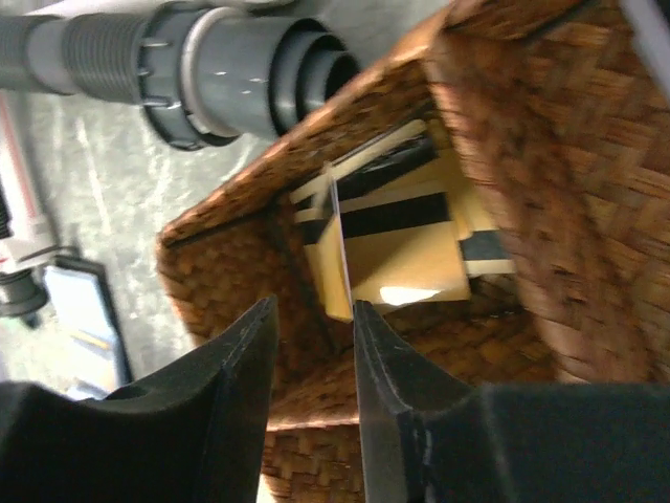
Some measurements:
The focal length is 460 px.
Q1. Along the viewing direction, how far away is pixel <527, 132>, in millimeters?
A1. 137 mm

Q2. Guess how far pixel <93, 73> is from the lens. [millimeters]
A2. 234 mm

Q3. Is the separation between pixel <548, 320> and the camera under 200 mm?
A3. yes

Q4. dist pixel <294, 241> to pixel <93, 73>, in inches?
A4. 5.4 in

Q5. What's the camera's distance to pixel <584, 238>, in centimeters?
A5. 14.5 cm

